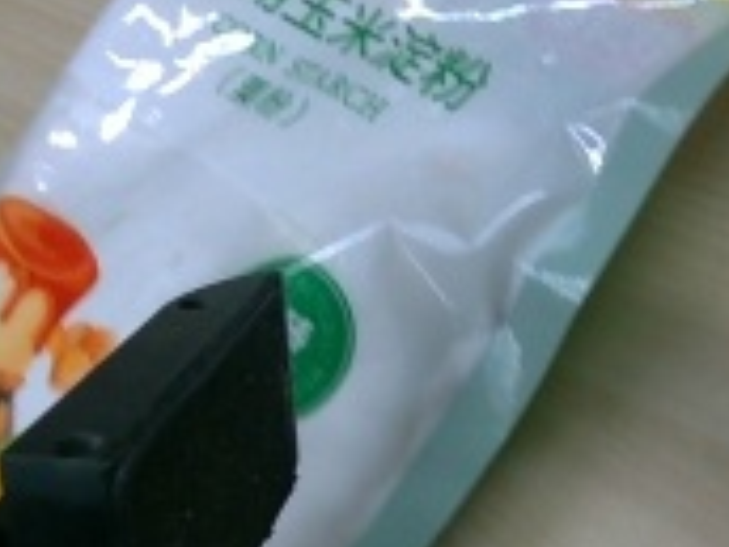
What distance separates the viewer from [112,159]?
0.590ft

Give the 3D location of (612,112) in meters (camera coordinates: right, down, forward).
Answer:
(0.038, -0.025, 0.136)

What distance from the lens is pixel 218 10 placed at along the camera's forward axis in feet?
0.614

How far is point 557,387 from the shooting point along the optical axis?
15.6 centimetres

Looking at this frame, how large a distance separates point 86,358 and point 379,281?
0.160 feet

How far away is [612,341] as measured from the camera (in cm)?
15.2

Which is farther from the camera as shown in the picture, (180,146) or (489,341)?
(180,146)

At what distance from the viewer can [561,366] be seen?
157 millimetres

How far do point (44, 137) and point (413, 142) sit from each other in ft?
0.254

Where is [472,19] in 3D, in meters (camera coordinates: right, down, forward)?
(0.019, -0.045, 0.162)

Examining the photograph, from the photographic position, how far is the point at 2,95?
278 mm

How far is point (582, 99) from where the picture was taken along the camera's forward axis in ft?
0.466

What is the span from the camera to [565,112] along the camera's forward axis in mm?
142

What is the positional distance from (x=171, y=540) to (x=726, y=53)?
101mm

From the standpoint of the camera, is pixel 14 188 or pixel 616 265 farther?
pixel 14 188

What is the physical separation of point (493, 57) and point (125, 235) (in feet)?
0.225

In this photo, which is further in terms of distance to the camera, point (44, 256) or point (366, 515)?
point (44, 256)

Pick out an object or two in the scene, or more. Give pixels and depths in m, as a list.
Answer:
- pouch [358, 103]: 0.163 m
